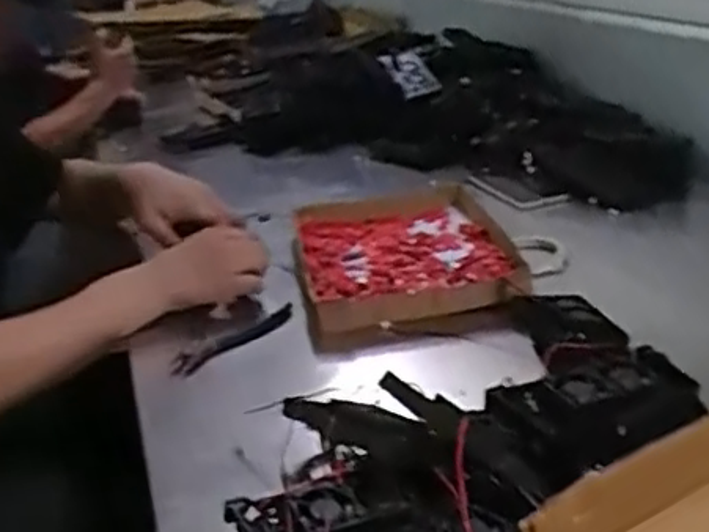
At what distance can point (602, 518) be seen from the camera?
529 mm

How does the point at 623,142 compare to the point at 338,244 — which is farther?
the point at 623,142

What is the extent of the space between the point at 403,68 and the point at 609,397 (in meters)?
0.916

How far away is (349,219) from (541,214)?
26.4 centimetres

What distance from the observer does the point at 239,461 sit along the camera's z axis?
73.2 cm

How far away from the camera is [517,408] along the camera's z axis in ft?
2.069

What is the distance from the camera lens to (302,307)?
97.8cm

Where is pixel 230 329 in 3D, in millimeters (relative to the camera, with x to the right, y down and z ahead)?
(-133, 68, 974)

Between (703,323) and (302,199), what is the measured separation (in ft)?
2.462

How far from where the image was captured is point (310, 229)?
1.200m

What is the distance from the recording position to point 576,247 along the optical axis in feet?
3.805

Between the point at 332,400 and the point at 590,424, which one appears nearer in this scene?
the point at 590,424

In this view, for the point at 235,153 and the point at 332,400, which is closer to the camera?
the point at 332,400

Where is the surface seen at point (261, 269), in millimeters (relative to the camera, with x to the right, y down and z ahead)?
(-104, 4, 1026)

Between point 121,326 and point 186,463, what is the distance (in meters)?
0.280

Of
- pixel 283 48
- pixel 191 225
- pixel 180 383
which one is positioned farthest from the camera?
pixel 283 48

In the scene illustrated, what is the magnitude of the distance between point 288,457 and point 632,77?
926mm

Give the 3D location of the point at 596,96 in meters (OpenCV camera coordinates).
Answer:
(0.393, -0.275, 1.450)

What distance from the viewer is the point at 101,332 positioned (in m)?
0.979

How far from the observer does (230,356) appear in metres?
0.885

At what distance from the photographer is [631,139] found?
148.4 centimetres

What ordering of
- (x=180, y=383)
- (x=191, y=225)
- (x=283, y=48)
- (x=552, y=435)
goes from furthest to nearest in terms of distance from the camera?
(x=283, y=48) → (x=191, y=225) → (x=180, y=383) → (x=552, y=435)

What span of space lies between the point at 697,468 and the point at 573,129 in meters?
1.022
